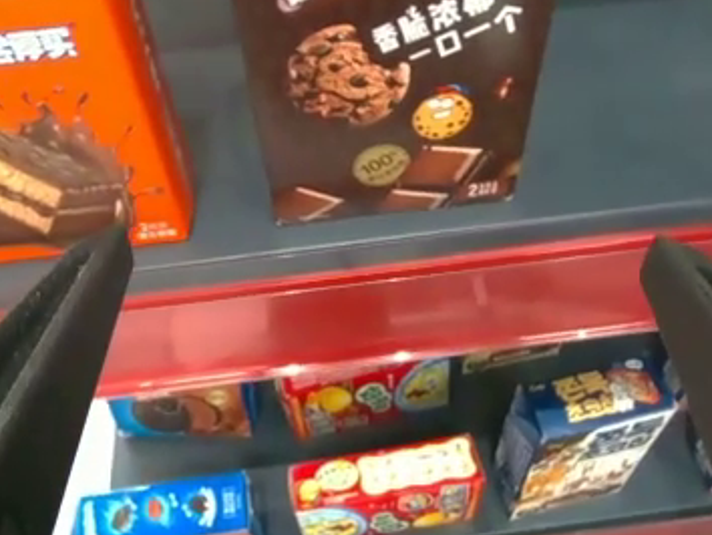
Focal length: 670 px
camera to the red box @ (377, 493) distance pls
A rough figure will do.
Around 49 cm.
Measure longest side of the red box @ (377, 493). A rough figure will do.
14 cm.
